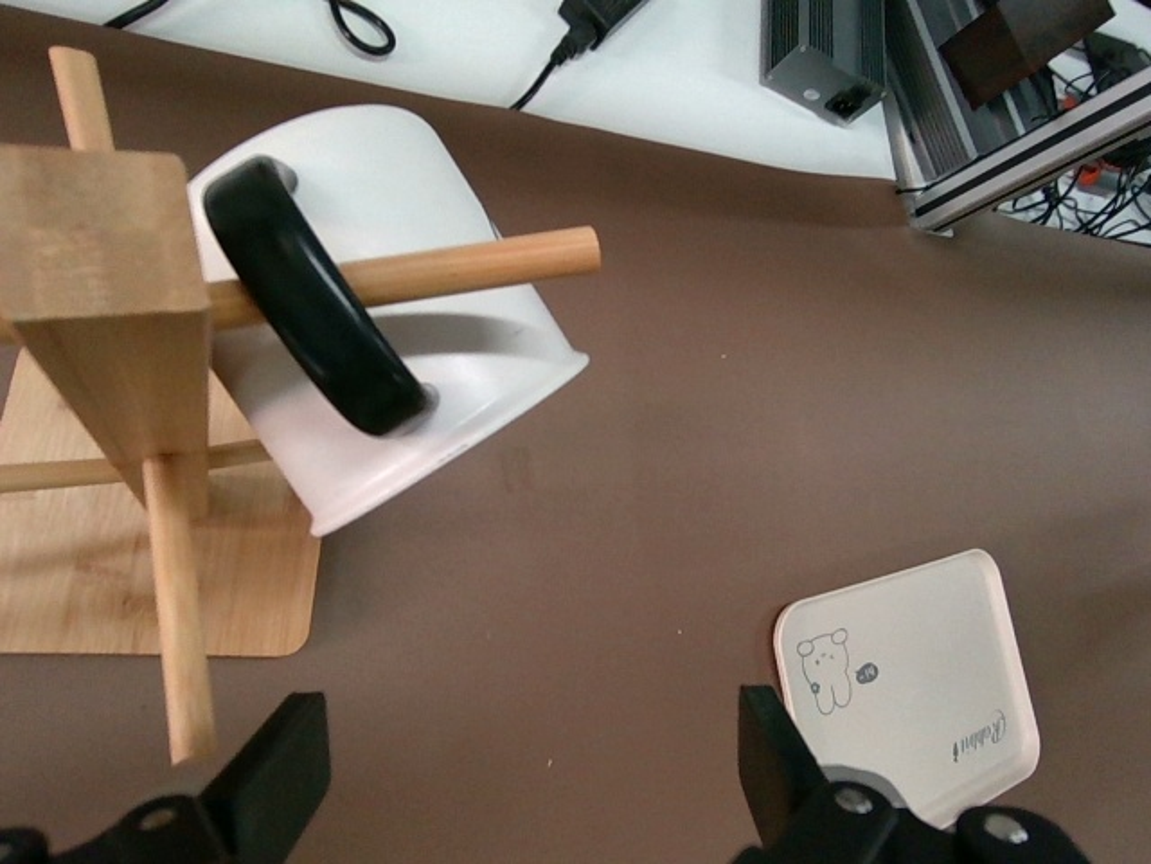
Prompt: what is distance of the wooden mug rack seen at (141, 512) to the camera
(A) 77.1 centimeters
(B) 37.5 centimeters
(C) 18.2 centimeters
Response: B

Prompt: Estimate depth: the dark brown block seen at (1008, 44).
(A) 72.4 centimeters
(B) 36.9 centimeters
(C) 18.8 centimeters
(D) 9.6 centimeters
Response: A

